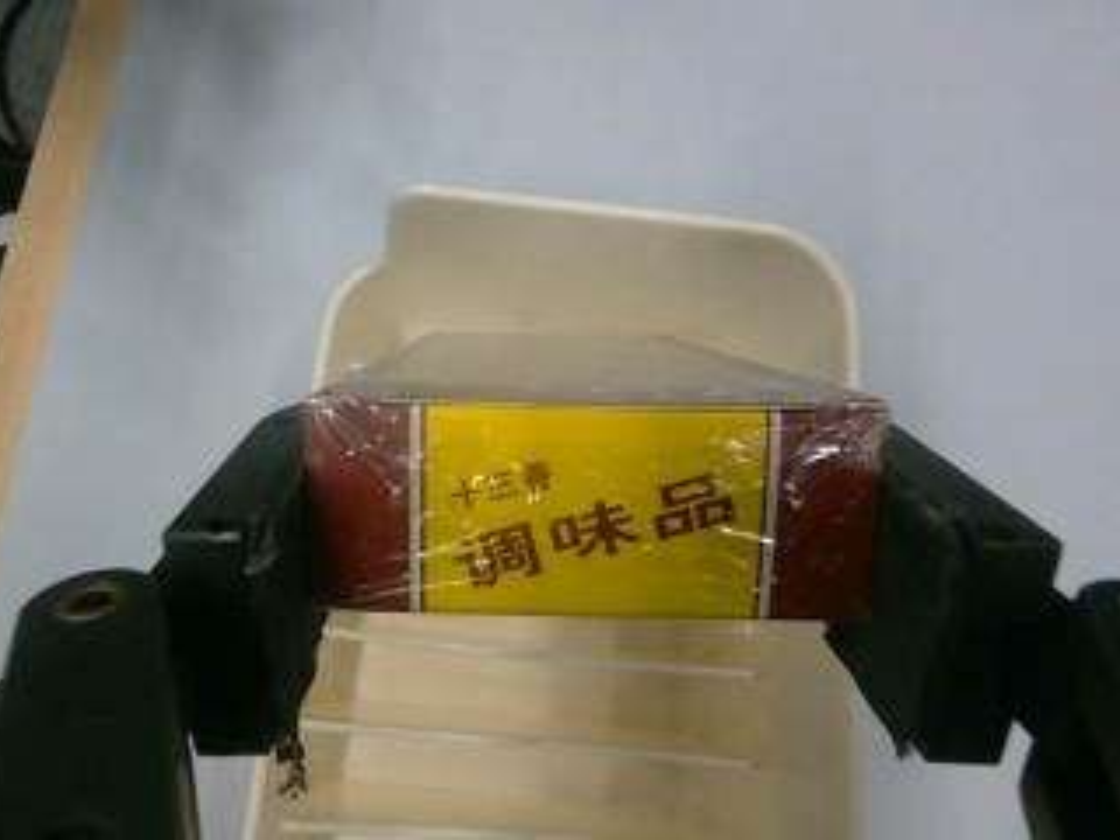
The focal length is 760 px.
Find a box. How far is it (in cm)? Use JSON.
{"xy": [558, 474], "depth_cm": 7.7}
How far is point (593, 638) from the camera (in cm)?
26.5
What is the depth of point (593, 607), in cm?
8.0
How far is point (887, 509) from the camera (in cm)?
7.8
